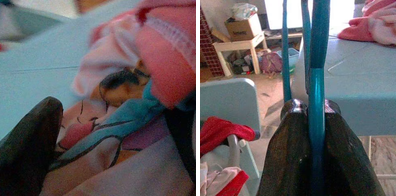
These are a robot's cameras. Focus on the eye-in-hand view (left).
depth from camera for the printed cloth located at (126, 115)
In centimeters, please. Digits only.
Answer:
7.6
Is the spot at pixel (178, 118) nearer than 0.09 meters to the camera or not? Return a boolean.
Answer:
true
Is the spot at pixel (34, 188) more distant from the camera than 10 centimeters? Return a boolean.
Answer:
false
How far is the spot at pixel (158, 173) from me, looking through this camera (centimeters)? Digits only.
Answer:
6.7
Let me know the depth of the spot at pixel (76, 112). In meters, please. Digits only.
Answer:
0.107
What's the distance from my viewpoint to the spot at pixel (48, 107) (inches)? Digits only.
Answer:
3.2
